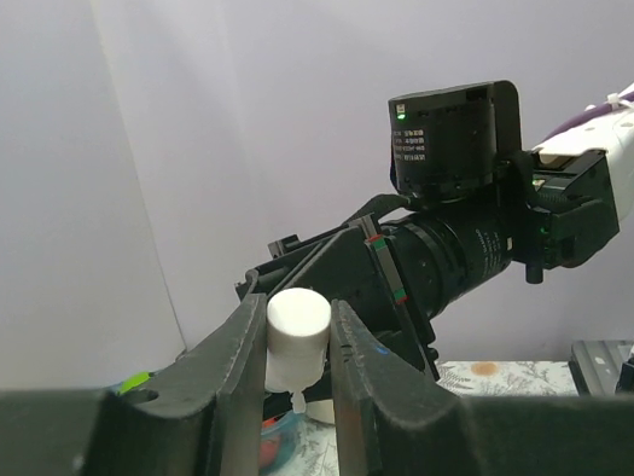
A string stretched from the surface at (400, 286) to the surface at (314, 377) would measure 7.4cm.
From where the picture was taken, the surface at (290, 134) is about 79.6cm away.
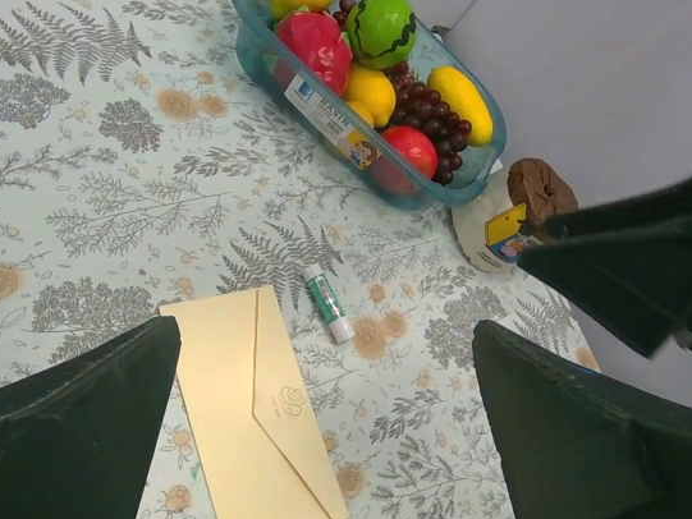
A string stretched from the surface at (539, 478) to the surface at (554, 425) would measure 1.5cm.
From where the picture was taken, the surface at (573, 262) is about 26.3cm away.
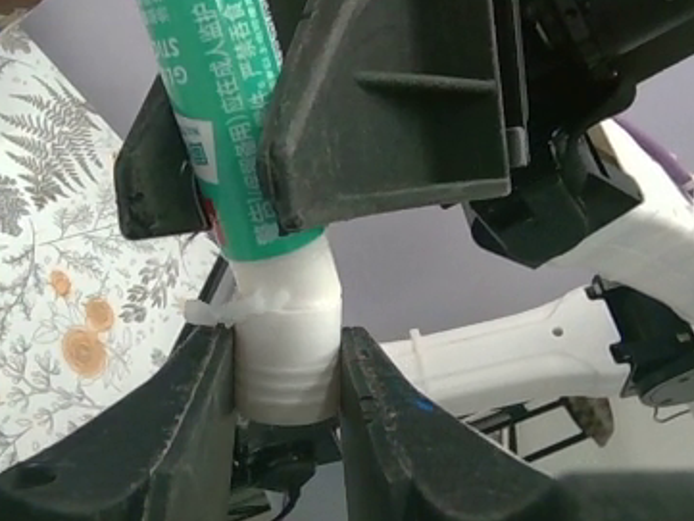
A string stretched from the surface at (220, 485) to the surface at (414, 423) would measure 3.8cm.
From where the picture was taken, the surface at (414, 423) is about 9.3cm away.
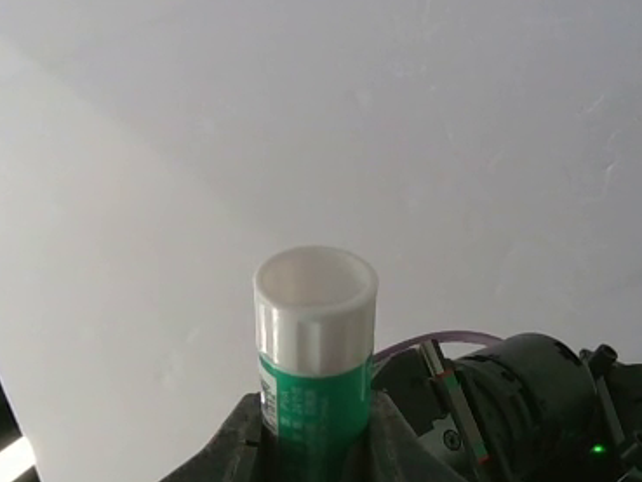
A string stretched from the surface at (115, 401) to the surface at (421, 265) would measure 40.5cm.
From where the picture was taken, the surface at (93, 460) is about 83.6cm away.
